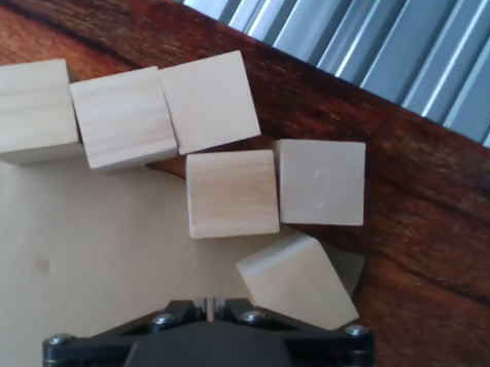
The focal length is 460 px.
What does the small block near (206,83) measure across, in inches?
Somewhere near 2 in.
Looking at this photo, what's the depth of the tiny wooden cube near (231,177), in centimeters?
32 cm from the camera.
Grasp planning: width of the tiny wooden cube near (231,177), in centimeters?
Best guess: 6 cm.
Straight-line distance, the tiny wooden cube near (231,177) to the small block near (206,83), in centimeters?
It's about 7 cm.
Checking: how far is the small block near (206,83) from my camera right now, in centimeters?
Around 32 cm.
